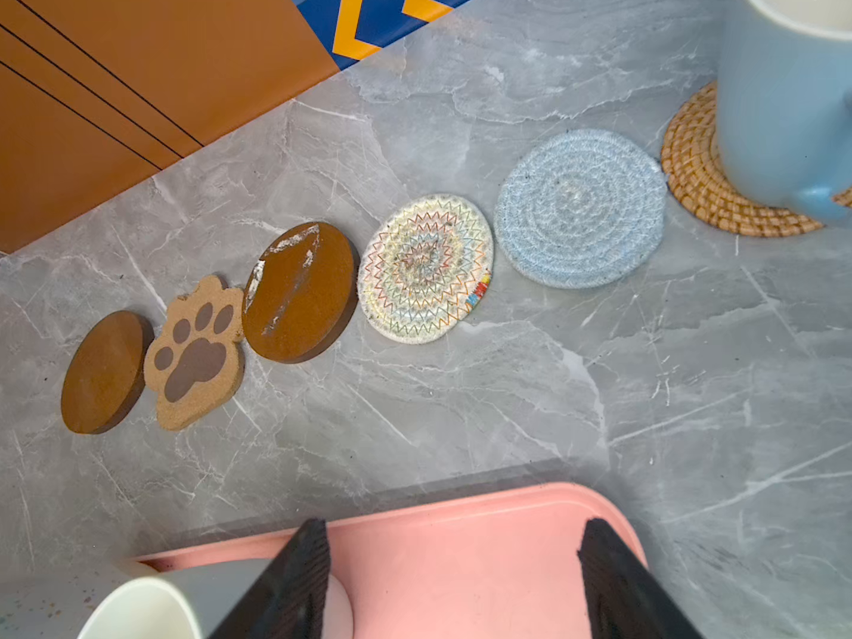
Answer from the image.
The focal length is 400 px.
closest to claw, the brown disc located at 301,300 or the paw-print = the brown disc
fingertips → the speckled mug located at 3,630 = 10.2 inches
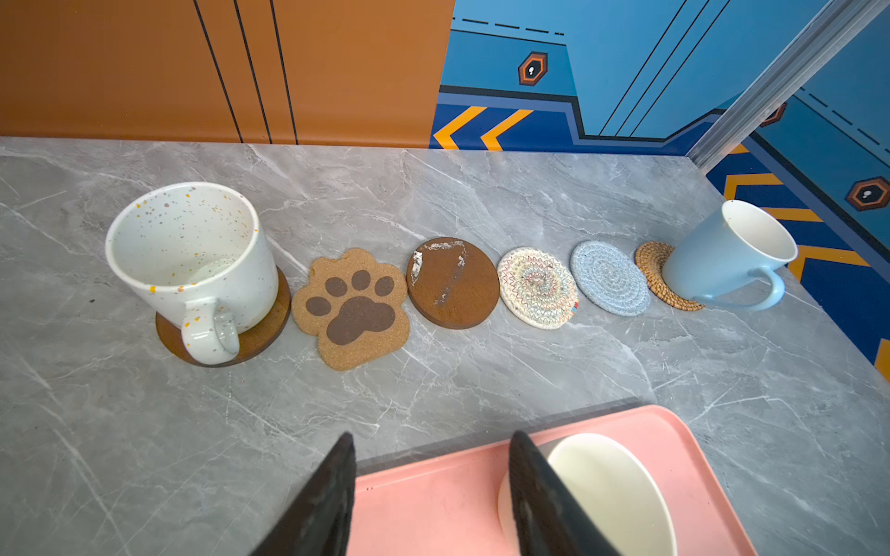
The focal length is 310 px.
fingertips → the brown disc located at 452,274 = 10.6 inches
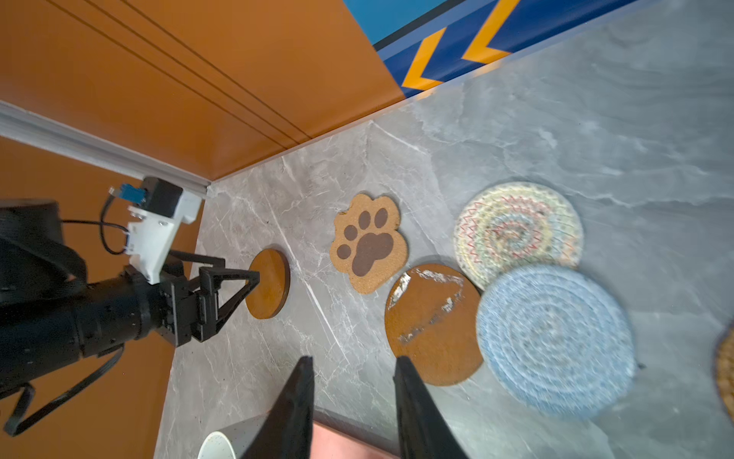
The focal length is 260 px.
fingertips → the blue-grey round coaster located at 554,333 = 7.8 inches
